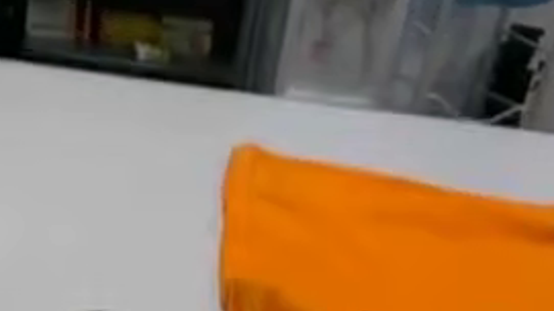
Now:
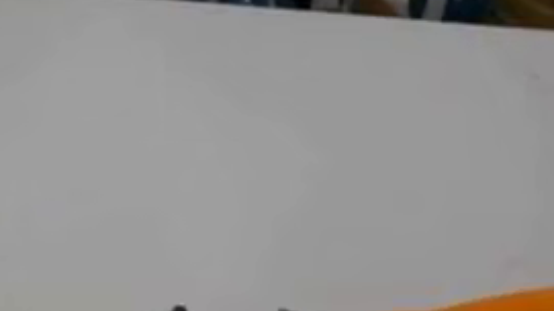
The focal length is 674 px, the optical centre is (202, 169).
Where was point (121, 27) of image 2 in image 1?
[332, 130]
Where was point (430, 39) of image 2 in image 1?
out of view
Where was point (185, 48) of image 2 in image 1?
[398, 153]
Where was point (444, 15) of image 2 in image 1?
out of view
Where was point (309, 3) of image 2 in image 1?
hidden
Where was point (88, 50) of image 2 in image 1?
[300, 146]
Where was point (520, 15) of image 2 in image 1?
out of view
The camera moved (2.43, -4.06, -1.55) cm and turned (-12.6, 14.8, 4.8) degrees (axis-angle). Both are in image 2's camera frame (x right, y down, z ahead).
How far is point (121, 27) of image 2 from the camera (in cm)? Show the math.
Match in image 1: (332, 130)
Lens distortion: small
With the camera's turn undone = (332, 130) rotated by (12.6, -14.8, -4.8) degrees = (147, -26)
Parallax in y = -26 - 27 = -53 px
Pixels from centre = -26 - 169 = -195 px
Depth = (focal length · move down - pixels from centre · move ahead) / parallax = (674 · (-4.06) - (-195) · (-1.55)) / (-53) = (-2736.44 - 302.25) / (-53) = -3038.69 / (-53) = 57.3 cm
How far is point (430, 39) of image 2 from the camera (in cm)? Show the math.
Match in image 1: out of view, so can't triangulate
Estimated depth ≈ 72.1 cm
